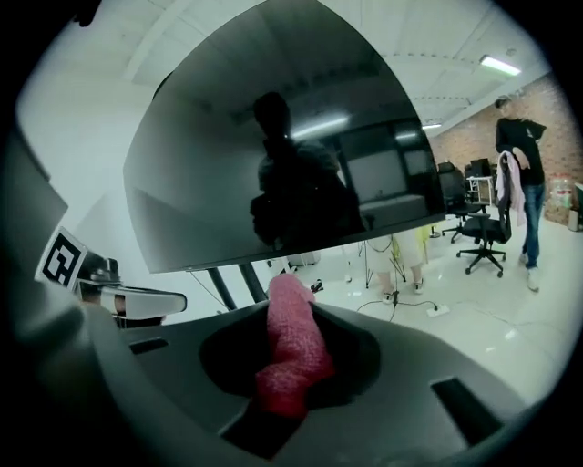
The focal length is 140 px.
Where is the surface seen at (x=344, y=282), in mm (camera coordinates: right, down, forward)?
(670, 625, 1645)

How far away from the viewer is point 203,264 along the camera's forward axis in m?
0.367

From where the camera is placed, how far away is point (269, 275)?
1.990 m

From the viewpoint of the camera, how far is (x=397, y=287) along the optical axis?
1.179m

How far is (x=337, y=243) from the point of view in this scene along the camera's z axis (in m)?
0.233

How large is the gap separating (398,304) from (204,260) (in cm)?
149.8

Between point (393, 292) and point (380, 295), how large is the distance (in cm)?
16.6

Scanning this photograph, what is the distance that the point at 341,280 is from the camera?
171.2cm

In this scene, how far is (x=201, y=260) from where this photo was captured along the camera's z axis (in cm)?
37.6

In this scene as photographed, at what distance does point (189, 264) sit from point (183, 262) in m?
0.039

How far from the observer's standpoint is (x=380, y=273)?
1.098 meters

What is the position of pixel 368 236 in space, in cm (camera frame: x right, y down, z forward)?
(12.8, 0.5, 21.5)

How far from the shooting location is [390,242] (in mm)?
1018

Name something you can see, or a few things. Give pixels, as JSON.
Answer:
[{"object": "TV screen", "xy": [273, 155]}, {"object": "cloth", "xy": [291, 347]}]
